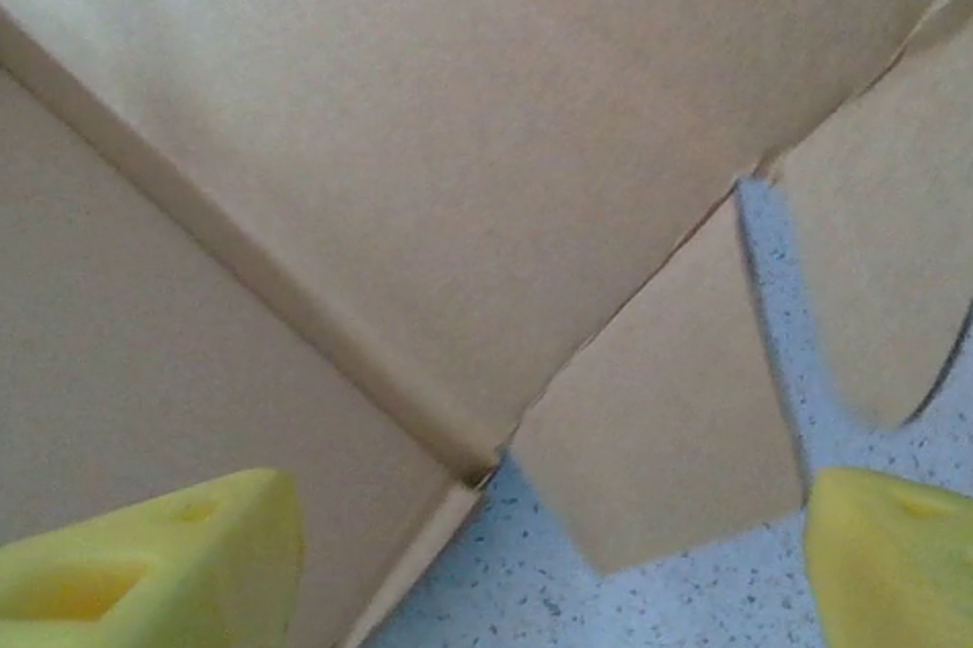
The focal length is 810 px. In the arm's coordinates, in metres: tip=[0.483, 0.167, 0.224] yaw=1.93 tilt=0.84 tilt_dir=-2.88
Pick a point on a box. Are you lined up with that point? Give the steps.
Box: at (148, 214)
Spot straight below the gripper: (489, 519)
Gap right in the picture ≈ -0.138 m
Gap up in the picture ≈ 0.115 m
Picture right, in the arm's axes = (cos(yaw), sin(yaw)) = (cos(1.93), sin(1.93)) = (-0.352, 0.936)
Picture up, in the arm's axes = (-sin(yaw), cos(yaw)) = (-0.936, -0.352)
Move = gap right × picture right + gap up × picture up = -0.138 × (-0.352, 0.936) + 0.115 × (-0.936, -0.352) = (-0.059, -0.170) m
Target = tip + move = (0.483, 0.167) + (-0.059, -0.170) = (0.424, -0.003) m
Length of the move = √((-0.059)² + (-0.170)²) = 0.180 m
Lined up (within 0.02 m)? 0.180 ≥ 0.02, so no
